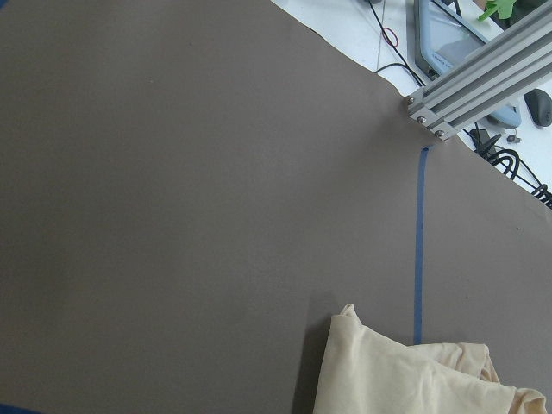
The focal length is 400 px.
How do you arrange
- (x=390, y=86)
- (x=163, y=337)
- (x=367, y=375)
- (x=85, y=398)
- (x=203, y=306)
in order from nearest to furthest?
(x=85, y=398), (x=163, y=337), (x=203, y=306), (x=367, y=375), (x=390, y=86)

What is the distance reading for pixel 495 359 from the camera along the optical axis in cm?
40.8

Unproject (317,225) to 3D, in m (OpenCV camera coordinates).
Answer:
(0.035, 0.014, 0.341)

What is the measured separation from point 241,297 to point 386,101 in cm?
30.0

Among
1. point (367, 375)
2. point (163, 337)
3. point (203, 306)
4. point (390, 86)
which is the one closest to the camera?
point (163, 337)

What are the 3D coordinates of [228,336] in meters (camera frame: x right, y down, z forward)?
(-0.031, 0.084, 0.266)

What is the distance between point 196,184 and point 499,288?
0.370 m

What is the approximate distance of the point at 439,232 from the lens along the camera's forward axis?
431 mm

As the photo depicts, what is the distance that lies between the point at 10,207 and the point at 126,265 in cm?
7.0

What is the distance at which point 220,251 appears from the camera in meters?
0.284

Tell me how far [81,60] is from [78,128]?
53mm

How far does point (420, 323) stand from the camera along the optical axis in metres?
0.367

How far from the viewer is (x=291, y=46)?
405 millimetres

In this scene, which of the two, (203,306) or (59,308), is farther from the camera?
(203,306)

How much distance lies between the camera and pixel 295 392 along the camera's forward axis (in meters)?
0.277

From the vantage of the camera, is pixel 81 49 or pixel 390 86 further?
pixel 390 86

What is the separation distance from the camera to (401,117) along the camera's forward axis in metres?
0.465

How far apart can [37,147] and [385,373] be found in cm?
29.8

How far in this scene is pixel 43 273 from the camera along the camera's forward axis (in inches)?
8.70

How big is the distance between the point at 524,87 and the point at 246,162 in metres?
0.298

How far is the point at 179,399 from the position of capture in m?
0.236

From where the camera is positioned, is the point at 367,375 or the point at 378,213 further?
the point at 378,213

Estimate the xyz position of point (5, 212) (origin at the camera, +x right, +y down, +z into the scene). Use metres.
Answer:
(-0.150, 0.002, 0.221)
